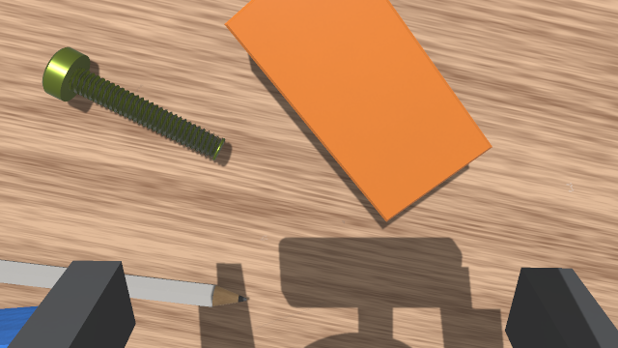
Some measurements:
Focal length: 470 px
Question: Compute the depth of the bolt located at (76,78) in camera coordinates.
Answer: 0.169 m

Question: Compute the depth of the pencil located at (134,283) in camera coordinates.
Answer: 0.201 m

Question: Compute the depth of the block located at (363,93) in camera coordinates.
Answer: 0.147 m

